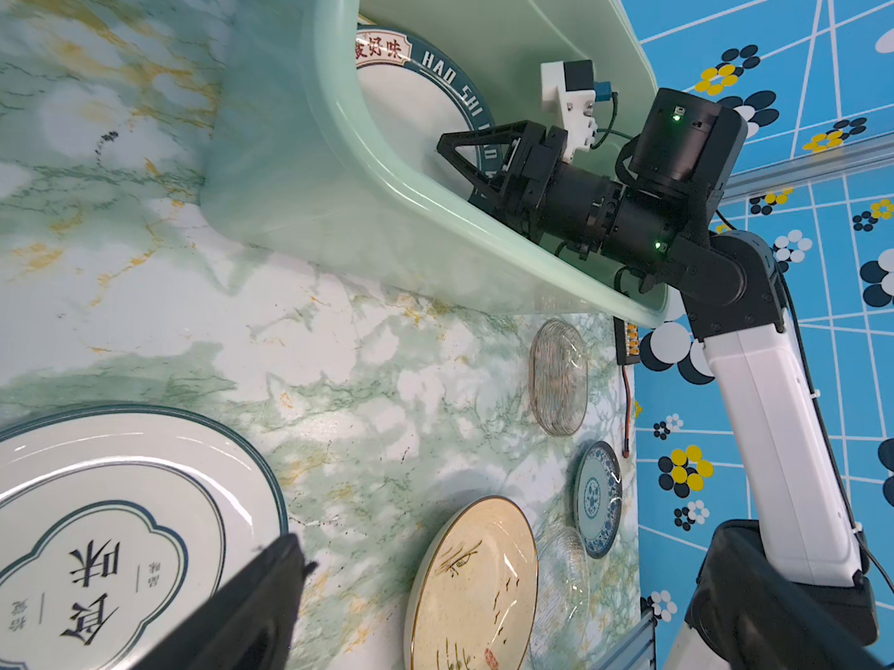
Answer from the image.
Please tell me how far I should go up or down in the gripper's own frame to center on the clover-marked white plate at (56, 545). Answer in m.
0.101 m down
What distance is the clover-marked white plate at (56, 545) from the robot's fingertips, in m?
0.251 m
